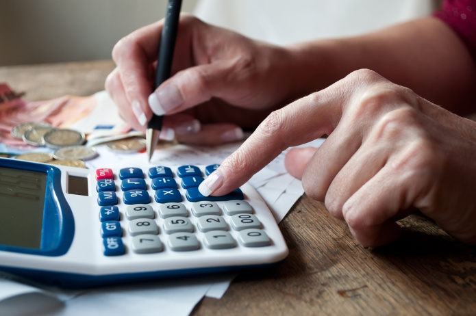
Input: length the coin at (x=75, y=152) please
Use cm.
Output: The actual length of the coin at (x=75, y=152) is close to 2.4 centimeters.
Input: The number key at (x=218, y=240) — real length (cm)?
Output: The span of the number key at (x=218, y=240) along its longest direction is 1.3 centimeters.
